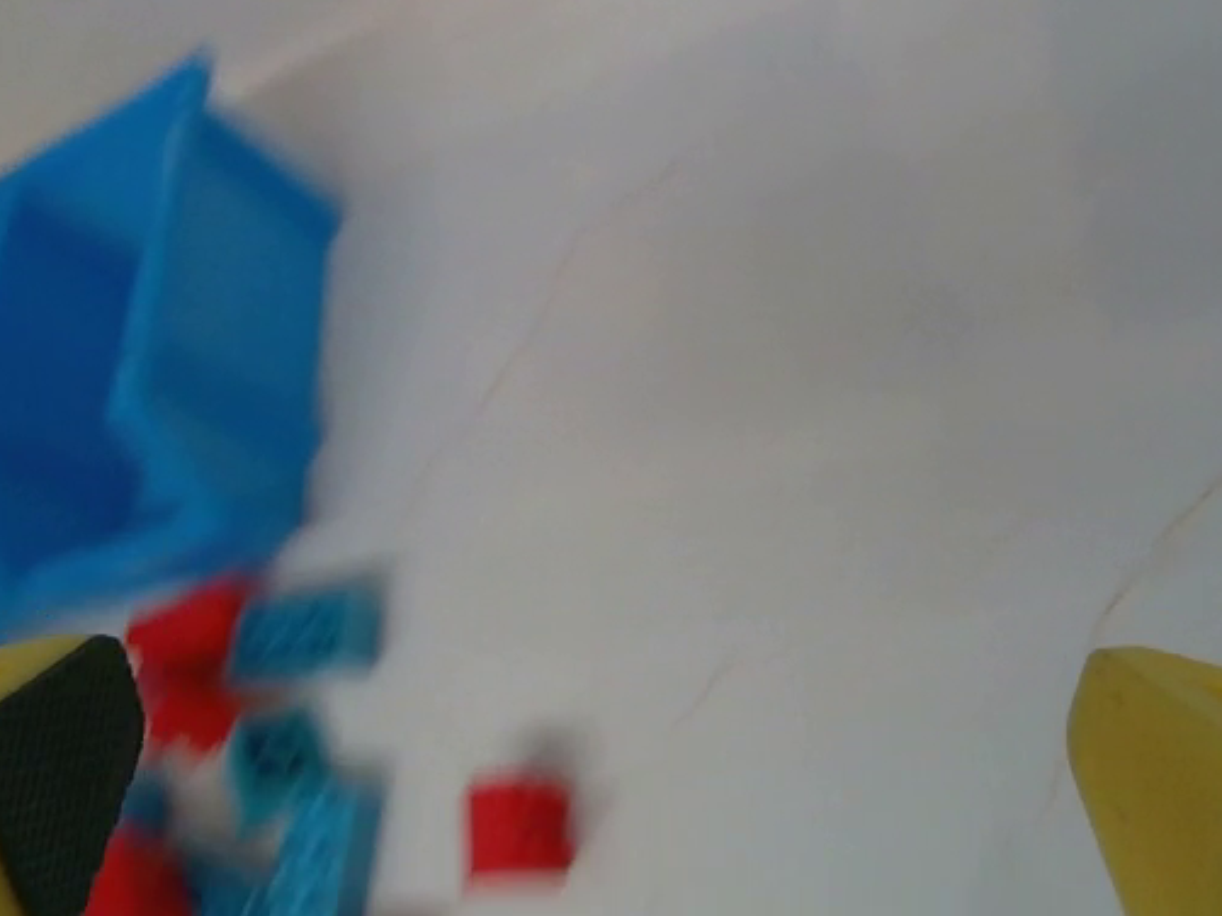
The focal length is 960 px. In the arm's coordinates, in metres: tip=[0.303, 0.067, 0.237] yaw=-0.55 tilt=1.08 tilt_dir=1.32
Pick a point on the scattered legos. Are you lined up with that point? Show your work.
Scattered legos: pixel (314, 628)
Going straight down, the gripper lands at: (983, 829)
Error right in the picture ~ -0.250 m
Error up in the picture ~ 0.080 m
Picture right, in the arm's axes = (cos(yaw), sin(yaw)) = (cos(-0.55), sin(-0.55)) = (0.853, -0.523)
Picture up, in the arm's axes = (-sin(yaw), cos(yaw)) = (0.523, 0.853)
Move = error right * picture right + error up * picture up = -0.250 * (0.853, -0.523) + 0.080 * (0.523, 0.853) = (-0.171, 0.199) m
New position = tip + move = (0.303, 0.067) + (-0.171, 0.199) = (0.132, 0.266) m
Distance to move = sqrt((-0.171)**2 + 0.199**2) = 0.262 m
Lined up (within 0.02 m)? 0.262 >= 0.02, so no
